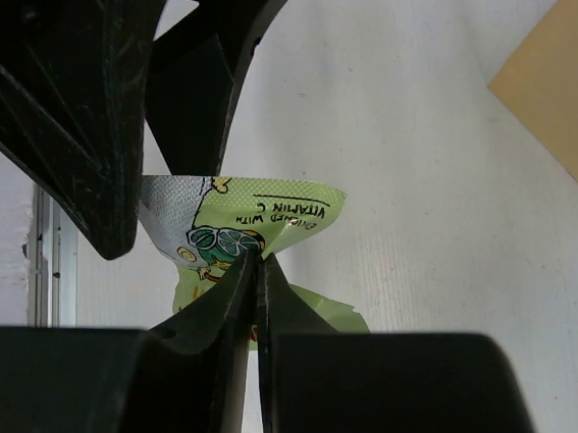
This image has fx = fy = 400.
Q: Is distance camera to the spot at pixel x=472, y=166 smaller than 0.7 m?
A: Yes.
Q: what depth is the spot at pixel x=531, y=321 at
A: Approx. 0.291 m.
